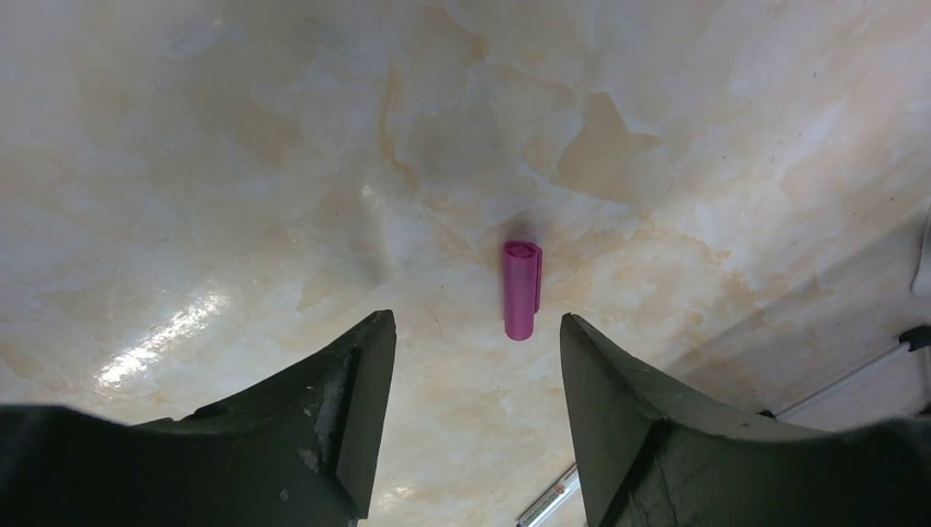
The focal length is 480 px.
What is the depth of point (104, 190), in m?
0.118
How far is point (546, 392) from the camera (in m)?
0.221
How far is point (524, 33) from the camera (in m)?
0.117
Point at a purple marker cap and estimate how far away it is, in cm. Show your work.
Location: (520, 288)
Edges: (503, 290), (540, 290)
Size in the image = 540 - 503 = 37 px
Physical size ≈ 1.3 cm
Depth = focal length * physical size / size in the image = 480 * 1.3 / 37 = 16.9 cm
